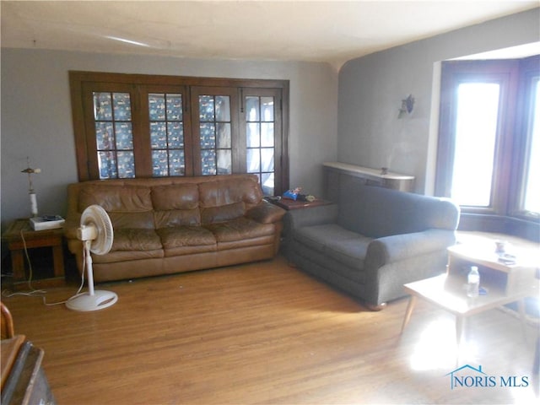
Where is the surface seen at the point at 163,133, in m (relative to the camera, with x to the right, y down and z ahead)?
(-1.29, -0.83, 4.89)

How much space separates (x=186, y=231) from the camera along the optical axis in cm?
419

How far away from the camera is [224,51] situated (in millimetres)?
4531

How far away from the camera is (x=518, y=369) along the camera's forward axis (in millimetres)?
2461

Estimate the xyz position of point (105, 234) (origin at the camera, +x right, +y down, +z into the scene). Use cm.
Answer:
(-134, 27, 330)

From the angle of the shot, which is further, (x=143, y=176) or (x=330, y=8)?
(x=143, y=176)

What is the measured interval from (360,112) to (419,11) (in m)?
2.09

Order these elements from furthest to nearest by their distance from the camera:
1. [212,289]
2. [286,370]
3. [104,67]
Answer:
[104,67] > [212,289] > [286,370]

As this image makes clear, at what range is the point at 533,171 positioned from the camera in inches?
152

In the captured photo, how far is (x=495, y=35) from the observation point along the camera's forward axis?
3400 mm

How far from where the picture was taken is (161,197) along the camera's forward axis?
4.56m

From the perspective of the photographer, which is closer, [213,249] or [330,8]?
[330,8]

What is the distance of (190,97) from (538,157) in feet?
12.4

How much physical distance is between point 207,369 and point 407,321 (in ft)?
4.74

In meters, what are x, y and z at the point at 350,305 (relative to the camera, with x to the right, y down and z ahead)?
(0.68, 0.86, 3.41)

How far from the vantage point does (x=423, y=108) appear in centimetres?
420

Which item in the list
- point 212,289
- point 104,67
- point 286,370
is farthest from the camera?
point 104,67

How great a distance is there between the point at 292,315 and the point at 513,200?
2571 millimetres

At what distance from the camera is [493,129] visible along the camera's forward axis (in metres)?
4.09

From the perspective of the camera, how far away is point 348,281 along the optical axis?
3.50 m

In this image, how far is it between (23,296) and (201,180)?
2.18 m

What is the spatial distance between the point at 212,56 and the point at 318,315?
329 centimetres

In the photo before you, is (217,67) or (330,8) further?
(217,67)
